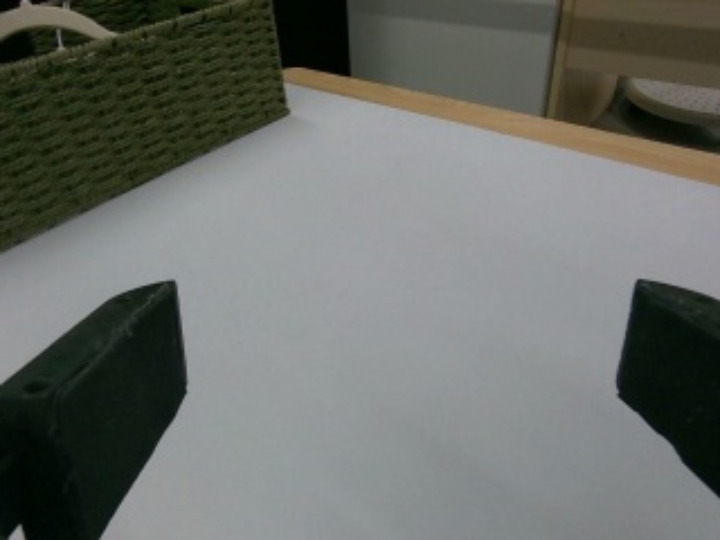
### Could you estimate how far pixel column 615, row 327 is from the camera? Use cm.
Depth: 26.3 centimetres.

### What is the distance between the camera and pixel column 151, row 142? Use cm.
Looks like 43.1 centimetres.

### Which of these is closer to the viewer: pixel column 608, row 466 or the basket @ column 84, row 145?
Pixel column 608, row 466 is nearer.

